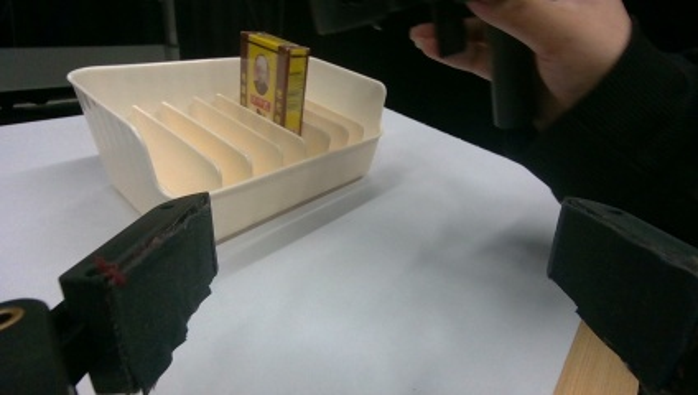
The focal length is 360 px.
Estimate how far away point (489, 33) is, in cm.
21.3
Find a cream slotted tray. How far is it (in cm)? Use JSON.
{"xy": [185, 144], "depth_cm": 25.0}
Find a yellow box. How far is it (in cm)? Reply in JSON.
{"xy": [272, 58], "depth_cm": 28.1}
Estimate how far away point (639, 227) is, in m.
0.073
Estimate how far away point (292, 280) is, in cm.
24.3
